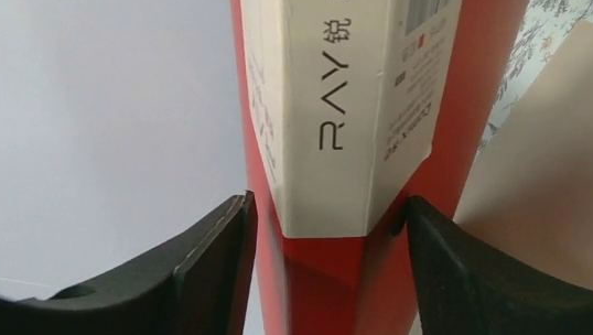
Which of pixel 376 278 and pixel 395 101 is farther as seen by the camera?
pixel 376 278

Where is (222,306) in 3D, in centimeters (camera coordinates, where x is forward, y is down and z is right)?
(10.2, 2.9, -1.5)

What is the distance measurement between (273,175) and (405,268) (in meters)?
0.071

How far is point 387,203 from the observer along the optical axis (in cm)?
12.5

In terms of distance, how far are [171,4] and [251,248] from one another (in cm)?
35.3

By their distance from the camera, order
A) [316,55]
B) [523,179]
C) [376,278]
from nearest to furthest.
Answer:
[316,55] → [376,278] → [523,179]

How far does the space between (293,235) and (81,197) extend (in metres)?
0.436

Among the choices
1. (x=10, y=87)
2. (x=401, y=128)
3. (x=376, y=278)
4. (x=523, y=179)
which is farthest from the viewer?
(x=10, y=87)

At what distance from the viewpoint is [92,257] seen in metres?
0.532

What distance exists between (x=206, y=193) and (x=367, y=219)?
0.411m

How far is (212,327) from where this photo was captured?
3.72 inches

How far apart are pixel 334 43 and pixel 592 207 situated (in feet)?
0.894

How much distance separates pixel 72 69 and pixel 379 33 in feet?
1.388

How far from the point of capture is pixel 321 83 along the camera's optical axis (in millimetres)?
95

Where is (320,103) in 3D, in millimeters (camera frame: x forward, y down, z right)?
(98, -13, 5)

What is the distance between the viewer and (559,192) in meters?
0.315

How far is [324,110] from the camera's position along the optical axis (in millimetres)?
99

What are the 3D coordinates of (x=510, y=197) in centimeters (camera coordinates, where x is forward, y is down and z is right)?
(35.6, 2.4, 16.7)

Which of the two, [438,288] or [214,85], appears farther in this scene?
[214,85]

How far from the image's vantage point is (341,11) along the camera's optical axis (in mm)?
86

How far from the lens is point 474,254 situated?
0.092m

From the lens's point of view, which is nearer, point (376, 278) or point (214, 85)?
point (376, 278)

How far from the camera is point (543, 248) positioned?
1.014 ft
